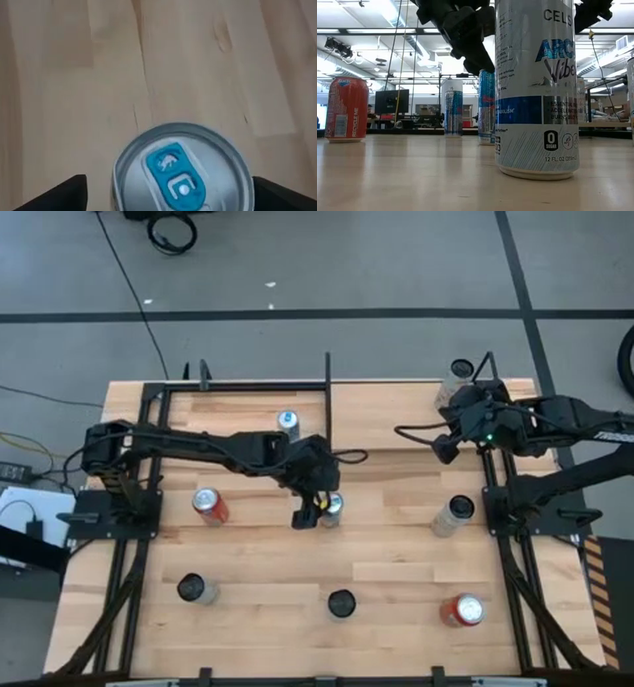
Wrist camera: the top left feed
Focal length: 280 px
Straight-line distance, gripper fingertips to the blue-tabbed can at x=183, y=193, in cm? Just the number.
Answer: 1.2
